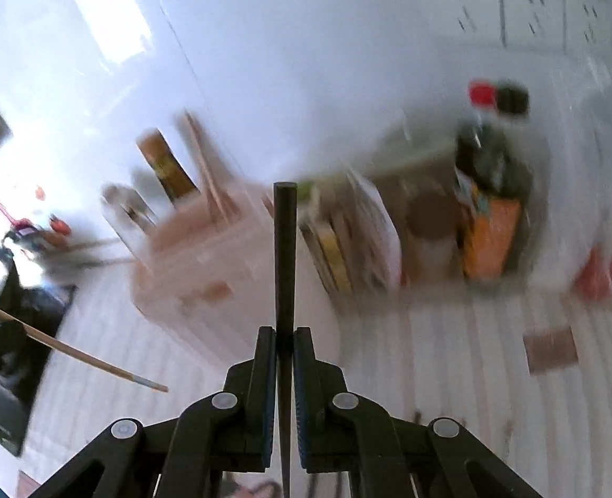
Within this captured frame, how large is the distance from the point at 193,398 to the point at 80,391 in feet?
0.741

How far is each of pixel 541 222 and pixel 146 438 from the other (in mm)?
369

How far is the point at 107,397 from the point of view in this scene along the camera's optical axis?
379 millimetres

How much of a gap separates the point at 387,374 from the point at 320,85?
31.7cm

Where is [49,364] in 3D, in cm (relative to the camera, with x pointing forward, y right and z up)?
(44.0, -47.9, -21.7)

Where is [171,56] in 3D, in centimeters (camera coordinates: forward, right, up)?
(28.3, -14.1, 20.9)

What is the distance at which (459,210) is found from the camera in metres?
0.316

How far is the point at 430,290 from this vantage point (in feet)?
1.240

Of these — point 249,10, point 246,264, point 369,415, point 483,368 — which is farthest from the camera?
point 483,368

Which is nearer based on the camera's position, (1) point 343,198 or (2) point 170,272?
(2) point 170,272

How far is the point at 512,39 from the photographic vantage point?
23.2 cm

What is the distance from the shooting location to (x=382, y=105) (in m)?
0.322

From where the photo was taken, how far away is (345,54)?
11.03 inches

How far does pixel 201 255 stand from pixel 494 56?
13.56 inches

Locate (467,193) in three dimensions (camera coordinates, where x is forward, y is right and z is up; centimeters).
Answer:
(31.3, 17.2, 6.0)

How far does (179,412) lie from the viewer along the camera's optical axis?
1.148 ft

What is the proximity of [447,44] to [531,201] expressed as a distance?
0.184m

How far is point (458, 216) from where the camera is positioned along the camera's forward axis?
31.4 cm

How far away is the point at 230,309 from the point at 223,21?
0.887ft

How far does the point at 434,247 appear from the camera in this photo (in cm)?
31.5

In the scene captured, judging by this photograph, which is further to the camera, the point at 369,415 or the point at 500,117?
the point at 500,117

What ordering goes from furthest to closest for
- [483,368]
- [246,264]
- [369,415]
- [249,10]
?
[483,368]
[249,10]
[246,264]
[369,415]

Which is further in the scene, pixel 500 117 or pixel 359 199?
pixel 359 199
